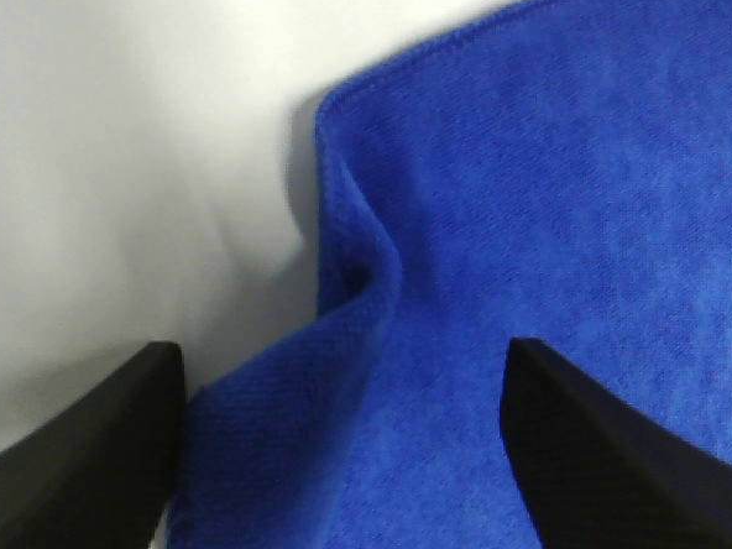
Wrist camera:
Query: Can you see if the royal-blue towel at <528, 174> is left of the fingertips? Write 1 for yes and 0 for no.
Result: 0
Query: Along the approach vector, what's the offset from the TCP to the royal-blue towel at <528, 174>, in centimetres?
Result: 4.4
